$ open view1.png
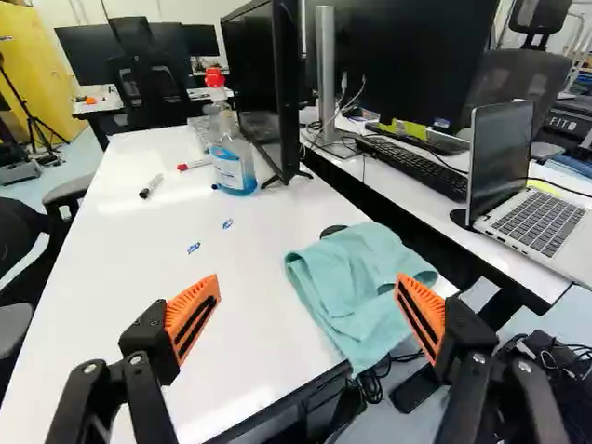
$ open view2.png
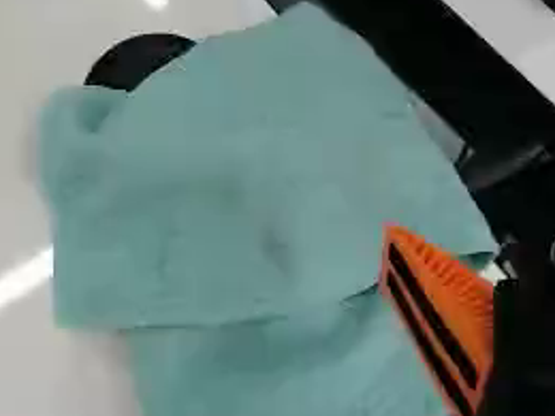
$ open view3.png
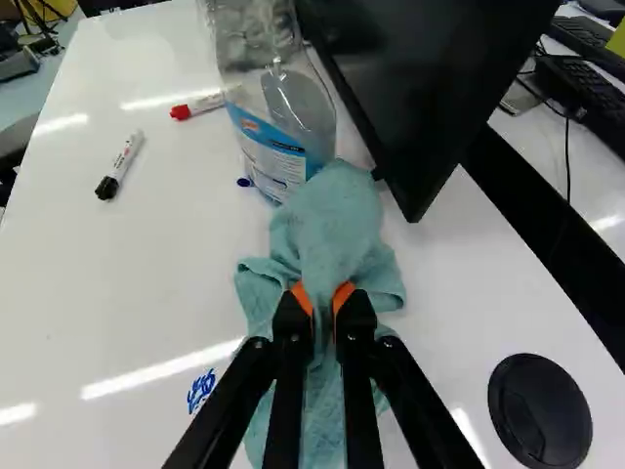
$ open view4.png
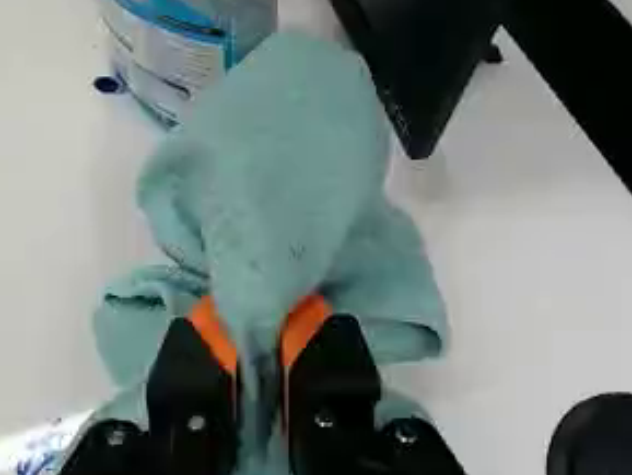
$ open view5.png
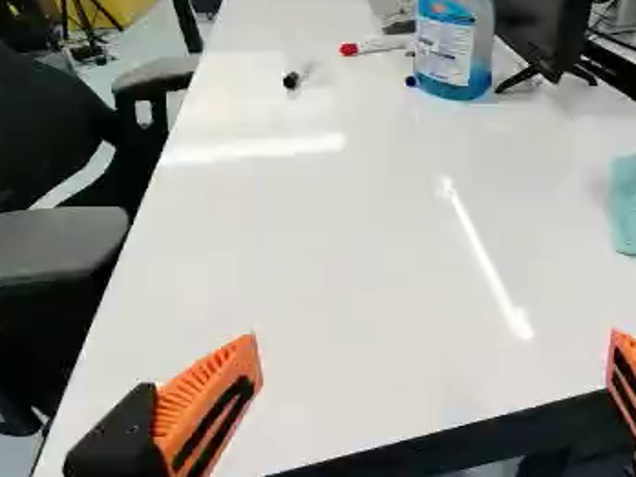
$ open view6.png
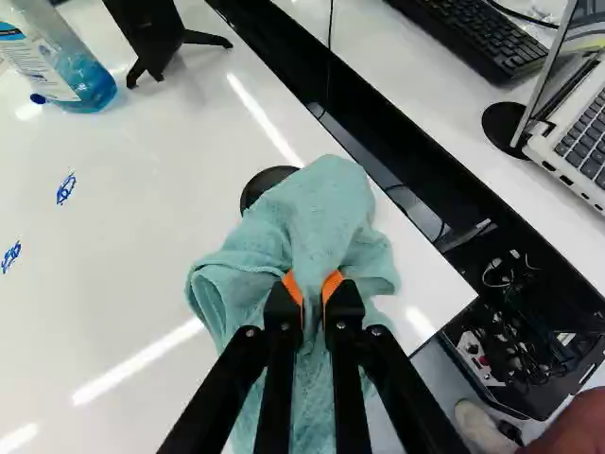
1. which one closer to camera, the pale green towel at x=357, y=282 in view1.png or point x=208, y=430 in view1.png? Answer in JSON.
{"estimate": "point x=208, y=430 in view1.png"}
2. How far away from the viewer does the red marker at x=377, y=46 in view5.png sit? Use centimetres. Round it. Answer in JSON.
{"estimate_cm": 75}
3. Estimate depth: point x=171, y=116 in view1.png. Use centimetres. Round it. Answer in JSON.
{"estimate_cm": 141}
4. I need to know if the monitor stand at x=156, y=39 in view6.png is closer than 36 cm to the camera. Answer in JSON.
{"estimate": true}
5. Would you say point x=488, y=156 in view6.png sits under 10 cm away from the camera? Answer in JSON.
{"estimate": false}
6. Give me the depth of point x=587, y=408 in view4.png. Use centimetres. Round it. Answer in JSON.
{"estimate_cm": 28}
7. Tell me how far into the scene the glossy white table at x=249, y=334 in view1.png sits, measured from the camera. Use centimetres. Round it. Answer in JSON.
{"estimate_cm": 29}
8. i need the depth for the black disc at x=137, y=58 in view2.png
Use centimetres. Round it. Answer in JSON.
{"estimate_cm": 29}
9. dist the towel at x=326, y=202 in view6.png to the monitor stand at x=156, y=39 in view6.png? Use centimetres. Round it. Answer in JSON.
{"estimate_cm": 25}
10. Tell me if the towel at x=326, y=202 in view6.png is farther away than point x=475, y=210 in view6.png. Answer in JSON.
{"estimate": false}
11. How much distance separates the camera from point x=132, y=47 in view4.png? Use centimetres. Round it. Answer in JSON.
{"estimate_cm": 27}
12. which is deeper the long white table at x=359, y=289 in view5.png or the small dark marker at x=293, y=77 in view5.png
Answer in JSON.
{"estimate": "small dark marker"}
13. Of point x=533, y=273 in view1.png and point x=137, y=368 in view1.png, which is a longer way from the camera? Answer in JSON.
{"estimate": "point x=533, y=273 in view1.png"}
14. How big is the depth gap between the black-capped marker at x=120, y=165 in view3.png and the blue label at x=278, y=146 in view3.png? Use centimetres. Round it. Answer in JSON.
{"estimate_cm": 11}
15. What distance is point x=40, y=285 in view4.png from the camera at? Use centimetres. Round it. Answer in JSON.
{"estimate_cm": 27}
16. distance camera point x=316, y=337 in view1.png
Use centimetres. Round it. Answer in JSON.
{"estimate_cm": 28}
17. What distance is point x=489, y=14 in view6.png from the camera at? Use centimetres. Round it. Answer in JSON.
{"estimate_cm": 32}
